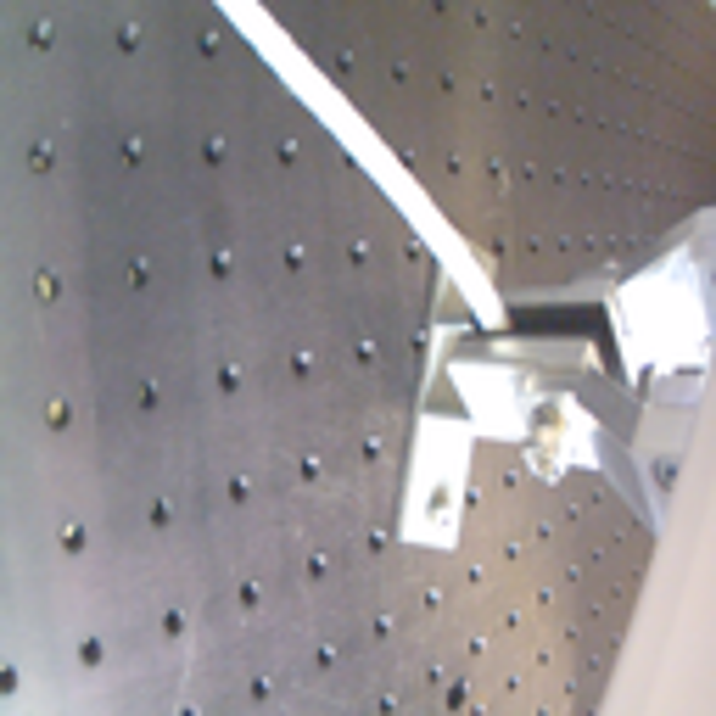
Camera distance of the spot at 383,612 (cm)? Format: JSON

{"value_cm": 19.8}

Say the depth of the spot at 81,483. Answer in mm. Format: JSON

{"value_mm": 138}

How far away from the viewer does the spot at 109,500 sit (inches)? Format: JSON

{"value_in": 5.6}

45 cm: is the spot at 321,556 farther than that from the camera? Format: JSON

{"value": false}

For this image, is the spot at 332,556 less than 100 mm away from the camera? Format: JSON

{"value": false}

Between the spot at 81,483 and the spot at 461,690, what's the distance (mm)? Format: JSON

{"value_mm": 164}

